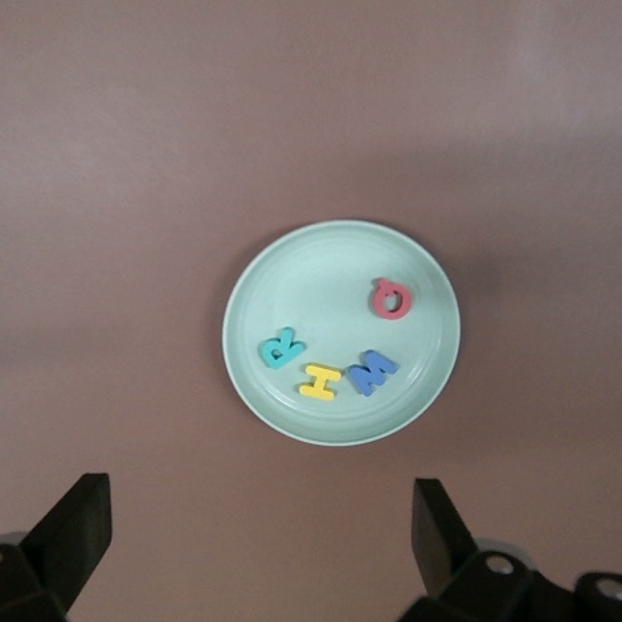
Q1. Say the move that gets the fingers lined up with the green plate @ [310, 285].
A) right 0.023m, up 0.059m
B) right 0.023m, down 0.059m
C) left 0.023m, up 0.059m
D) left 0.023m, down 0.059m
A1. A

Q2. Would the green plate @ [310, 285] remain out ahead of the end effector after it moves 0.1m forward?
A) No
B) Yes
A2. B

